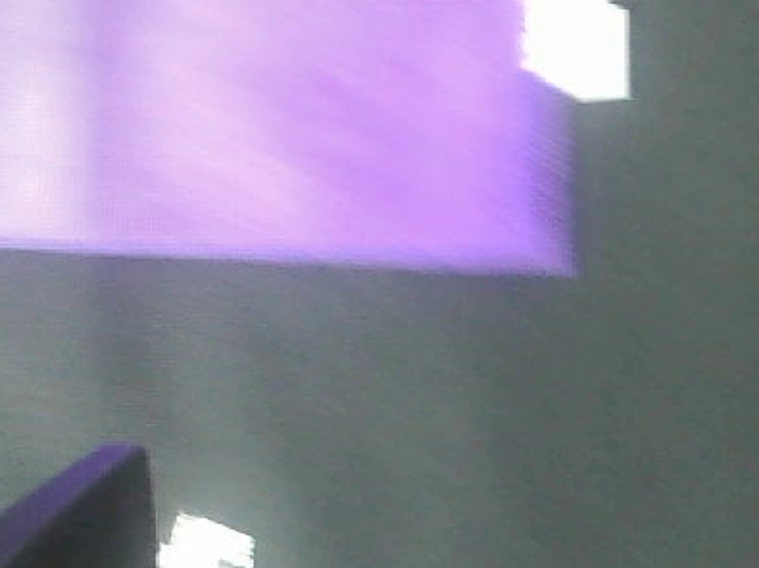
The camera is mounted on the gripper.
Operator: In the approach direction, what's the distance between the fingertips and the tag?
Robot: Around 182 mm
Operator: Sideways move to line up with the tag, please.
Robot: Right: 30 mm
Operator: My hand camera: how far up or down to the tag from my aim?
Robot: Up: 33 mm
